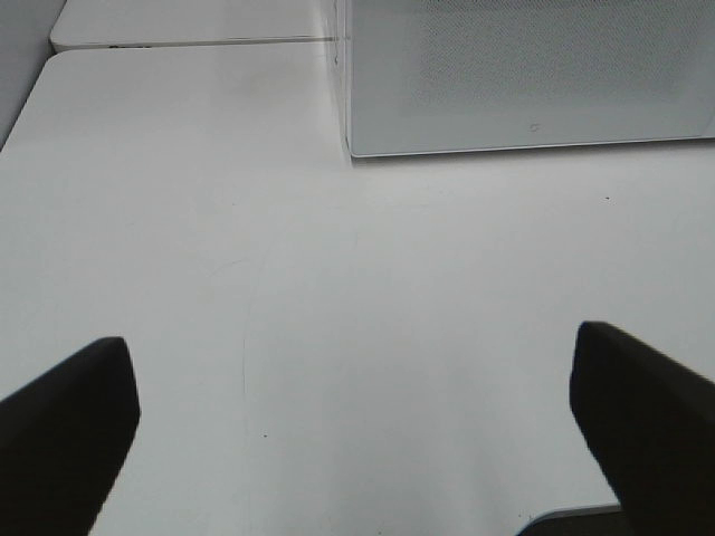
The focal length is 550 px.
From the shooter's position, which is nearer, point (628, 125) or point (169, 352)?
point (169, 352)

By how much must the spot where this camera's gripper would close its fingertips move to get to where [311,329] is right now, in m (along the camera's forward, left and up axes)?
(0.298, 0.034, -0.034)

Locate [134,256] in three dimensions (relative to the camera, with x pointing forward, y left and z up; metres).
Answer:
(0.466, 0.186, -0.011)

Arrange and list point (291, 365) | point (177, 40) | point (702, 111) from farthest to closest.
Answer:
point (177, 40), point (702, 111), point (291, 365)

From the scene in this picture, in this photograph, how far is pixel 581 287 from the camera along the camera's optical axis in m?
0.445

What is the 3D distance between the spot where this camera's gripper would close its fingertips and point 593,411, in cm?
4.9

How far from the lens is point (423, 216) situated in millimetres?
497

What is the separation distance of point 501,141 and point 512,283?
0.155 m

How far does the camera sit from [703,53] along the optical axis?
0.475m

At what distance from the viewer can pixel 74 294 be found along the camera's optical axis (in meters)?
0.440

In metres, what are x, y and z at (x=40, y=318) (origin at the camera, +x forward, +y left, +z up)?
(0.425, 0.240, -0.057)

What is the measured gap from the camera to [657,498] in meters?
0.094

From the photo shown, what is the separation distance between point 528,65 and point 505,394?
274mm

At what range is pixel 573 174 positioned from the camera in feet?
1.749

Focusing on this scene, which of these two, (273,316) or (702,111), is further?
(702,111)

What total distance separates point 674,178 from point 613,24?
0.555 feet

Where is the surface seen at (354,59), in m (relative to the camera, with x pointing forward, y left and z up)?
(0.452, 0.001, 0.151)

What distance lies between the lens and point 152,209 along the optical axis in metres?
0.502

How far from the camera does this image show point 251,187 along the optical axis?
522 millimetres

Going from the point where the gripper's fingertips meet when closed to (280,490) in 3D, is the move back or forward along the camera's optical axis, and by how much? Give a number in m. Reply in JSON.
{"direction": "forward", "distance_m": 0.223}

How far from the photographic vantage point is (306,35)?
2.301 ft

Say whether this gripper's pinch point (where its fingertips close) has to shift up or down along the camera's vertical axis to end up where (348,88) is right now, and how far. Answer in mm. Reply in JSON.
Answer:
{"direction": "up", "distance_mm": 167}

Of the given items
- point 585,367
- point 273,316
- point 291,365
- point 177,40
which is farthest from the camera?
point 177,40

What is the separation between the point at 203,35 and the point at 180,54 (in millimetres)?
48

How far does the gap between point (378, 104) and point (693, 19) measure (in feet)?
0.863

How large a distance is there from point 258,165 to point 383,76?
156 mm
